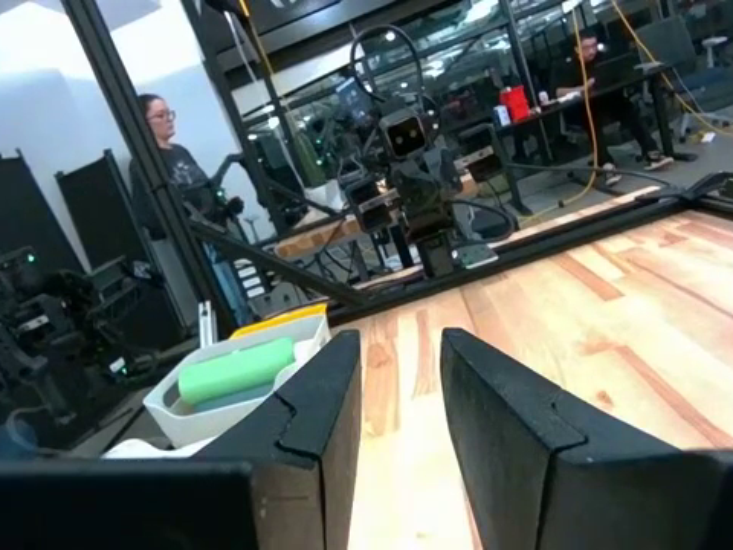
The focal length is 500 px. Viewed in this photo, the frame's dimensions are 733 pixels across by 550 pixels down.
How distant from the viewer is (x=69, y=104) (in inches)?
137.83

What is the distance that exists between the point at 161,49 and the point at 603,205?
9.252 feet

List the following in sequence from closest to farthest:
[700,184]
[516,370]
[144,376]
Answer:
1. [516,370]
2. [700,184]
3. [144,376]

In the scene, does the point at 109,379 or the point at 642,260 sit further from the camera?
the point at 109,379

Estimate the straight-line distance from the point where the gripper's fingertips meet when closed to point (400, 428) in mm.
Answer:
380

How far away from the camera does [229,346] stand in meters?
0.619

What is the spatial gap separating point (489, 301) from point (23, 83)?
4.029 m

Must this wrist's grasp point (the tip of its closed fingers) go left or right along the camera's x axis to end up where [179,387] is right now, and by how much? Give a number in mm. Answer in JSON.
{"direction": "left", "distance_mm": 221}

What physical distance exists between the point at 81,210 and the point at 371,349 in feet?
11.447

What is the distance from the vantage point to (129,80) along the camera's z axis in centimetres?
71.6

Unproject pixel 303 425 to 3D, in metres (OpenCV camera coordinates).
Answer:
(-0.008, 0.020, 0.065)

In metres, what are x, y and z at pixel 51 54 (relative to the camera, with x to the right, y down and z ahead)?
(-2.216, -1.551, 3.429)

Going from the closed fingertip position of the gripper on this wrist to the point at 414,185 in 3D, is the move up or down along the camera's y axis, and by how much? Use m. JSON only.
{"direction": "up", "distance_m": 0.123}

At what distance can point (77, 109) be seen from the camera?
351.3cm

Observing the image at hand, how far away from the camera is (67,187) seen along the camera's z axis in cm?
344.2

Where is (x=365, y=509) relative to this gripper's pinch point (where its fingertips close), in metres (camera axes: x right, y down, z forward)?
(-0.010, 0.163, 0.275)

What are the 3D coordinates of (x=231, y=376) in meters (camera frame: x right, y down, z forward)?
(-0.150, 0.112, 0.548)

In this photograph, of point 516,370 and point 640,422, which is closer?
point 516,370

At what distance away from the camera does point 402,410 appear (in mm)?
498

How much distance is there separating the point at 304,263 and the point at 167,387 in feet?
4.440

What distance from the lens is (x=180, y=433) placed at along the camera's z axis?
51.4cm

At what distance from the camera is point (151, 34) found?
2.848 metres

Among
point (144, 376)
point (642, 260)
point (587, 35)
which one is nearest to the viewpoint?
point (642, 260)

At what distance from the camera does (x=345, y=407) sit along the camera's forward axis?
0.074 metres

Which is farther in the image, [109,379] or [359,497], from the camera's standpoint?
[109,379]

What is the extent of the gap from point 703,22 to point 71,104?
5.548 meters

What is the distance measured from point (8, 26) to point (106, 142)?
97.1cm
